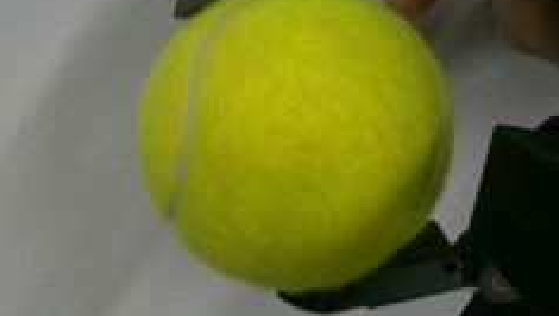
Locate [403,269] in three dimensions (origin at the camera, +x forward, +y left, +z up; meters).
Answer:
(0.122, -0.027, -0.025)

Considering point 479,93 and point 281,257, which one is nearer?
point 281,257

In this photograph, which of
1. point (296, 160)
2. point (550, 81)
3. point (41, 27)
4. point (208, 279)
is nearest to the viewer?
point (296, 160)

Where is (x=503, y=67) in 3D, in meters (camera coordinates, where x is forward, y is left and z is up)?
(0.218, -0.086, 0.035)

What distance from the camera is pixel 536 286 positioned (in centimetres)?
8.5

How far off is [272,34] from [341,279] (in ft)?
0.169

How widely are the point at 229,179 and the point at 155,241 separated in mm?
108

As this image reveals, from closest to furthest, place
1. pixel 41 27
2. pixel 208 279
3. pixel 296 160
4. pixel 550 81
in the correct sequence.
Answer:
1. pixel 296 160
2. pixel 41 27
3. pixel 208 279
4. pixel 550 81

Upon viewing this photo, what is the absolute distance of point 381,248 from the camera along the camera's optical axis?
10.7cm

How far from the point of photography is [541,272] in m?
0.084

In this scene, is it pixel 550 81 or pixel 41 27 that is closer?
pixel 41 27

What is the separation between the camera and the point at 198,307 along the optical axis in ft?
0.650

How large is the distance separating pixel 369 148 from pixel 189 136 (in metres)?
0.033

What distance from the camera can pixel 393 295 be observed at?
124mm

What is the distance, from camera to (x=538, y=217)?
0.085 metres

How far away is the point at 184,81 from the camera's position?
0.098 metres

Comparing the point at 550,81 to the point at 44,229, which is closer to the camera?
the point at 44,229

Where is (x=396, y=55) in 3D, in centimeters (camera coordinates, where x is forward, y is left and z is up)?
(9.9, -2.1, 1.9)

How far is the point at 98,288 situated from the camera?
0.616 ft

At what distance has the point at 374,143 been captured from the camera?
0.094 m

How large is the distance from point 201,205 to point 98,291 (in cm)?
11.2

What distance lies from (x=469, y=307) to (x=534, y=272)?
15.2 centimetres

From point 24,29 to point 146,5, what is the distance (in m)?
0.044
